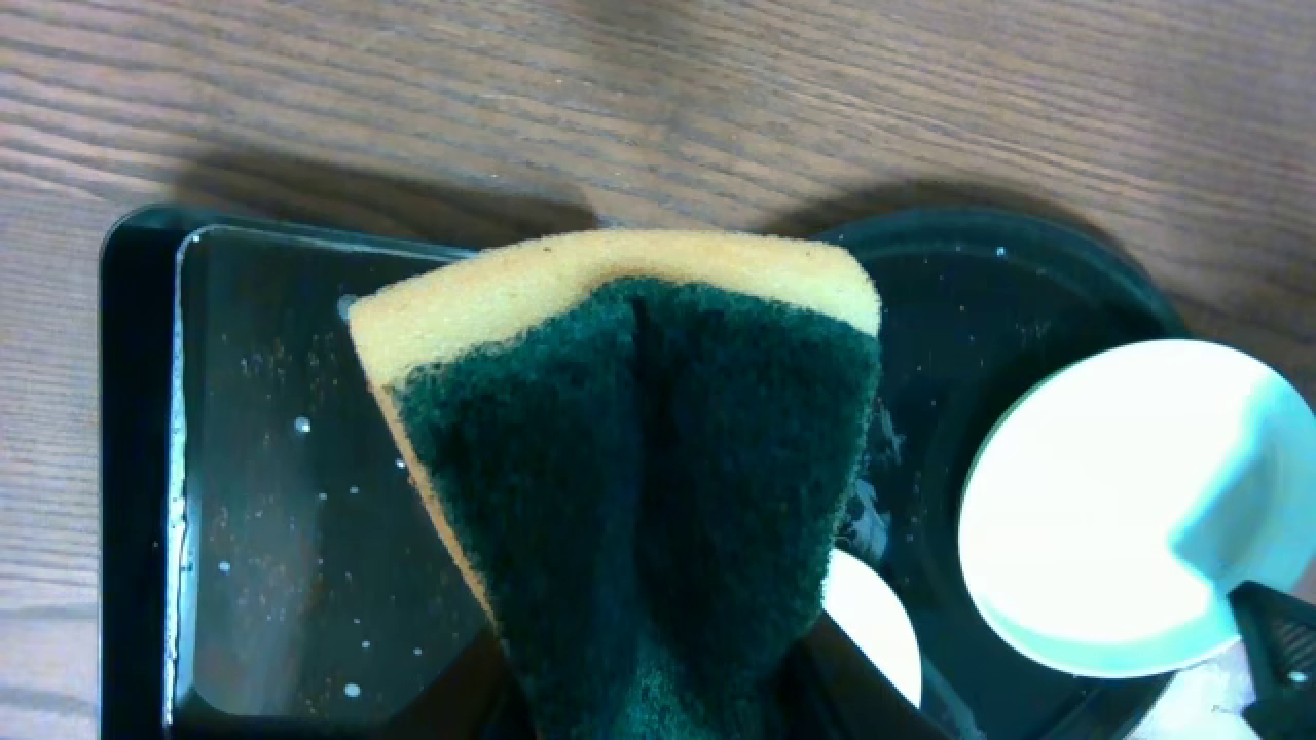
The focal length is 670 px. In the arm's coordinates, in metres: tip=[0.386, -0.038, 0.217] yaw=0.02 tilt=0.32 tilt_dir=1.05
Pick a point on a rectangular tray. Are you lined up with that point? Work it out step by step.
Rectangular tray: at (142, 412)
Spot straight below the gripper: (655, 607)
Error right in the picture ≈ -0.181 m
Error up in the picture ≈ -0.017 m, after correcting for the viewing angle (in raw pixels, the point is above the landing spot)
Picture right, in the arm's axes = (cos(yaw), sin(yaw)) = (cos(0.02), sin(0.02)) = (1.000, 0.020)
Picture up, in the arm's axes = (-sin(yaw), cos(yaw)) = (-0.020, 1.000)
Move = error right * picture right + error up * picture up = -0.181 * (1.000, 0.020) + (-0.017) * (-0.020, 1.000) = (-0.181, -0.021) m
New position = tip + move = (0.386, -0.038) + (-0.181, -0.021) = (0.205, -0.059) m
Length of the move = sqrt((-0.181)^2 + (-0.021)^2) = 0.182 m
Lined up (within 0.02 m)? 0.182 >= 0.02, so no
